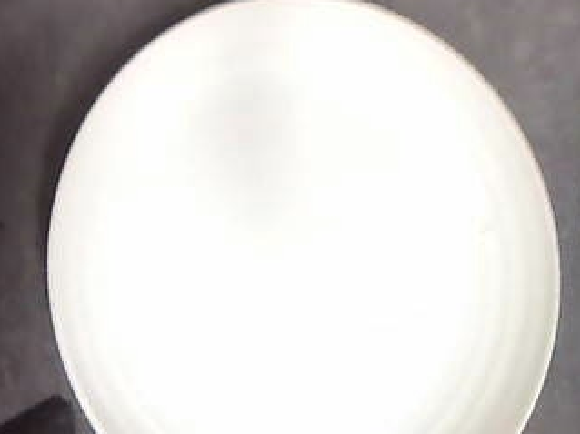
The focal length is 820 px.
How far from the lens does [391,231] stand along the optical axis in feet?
1.115

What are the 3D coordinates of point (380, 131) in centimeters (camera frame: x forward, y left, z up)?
(34.5, -3.8, 3.6)

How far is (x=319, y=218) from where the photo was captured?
327mm

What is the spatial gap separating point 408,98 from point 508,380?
0.411 feet

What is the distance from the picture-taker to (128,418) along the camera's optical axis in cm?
27.7

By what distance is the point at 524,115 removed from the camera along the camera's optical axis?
37.8 centimetres

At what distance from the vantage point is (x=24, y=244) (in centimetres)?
28.4

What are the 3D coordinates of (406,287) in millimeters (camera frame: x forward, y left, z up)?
(339, -48, -29)

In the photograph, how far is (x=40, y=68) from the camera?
0.294 m

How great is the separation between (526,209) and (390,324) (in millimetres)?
79

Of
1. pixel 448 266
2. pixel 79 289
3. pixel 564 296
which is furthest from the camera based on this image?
pixel 564 296

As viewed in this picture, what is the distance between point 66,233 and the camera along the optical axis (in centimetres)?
26.6

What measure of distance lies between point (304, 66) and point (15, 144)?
110mm

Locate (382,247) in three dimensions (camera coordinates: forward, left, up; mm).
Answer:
(337, -38, -13)

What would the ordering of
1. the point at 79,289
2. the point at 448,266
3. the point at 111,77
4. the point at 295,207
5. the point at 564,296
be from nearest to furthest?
the point at 79,289 < the point at 111,77 < the point at 295,207 < the point at 448,266 < the point at 564,296

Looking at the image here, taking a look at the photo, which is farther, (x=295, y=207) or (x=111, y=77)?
(x=295, y=207)

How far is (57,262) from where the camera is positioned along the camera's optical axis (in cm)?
26.2

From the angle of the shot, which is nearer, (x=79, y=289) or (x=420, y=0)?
(x=79, y=289)

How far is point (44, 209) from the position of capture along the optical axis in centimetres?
28.8

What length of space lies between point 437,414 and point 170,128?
0.510 ft

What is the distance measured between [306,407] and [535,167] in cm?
13.9

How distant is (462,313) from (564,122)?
0.367 feet

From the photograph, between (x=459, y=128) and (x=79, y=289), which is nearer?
(x=79, y=289)
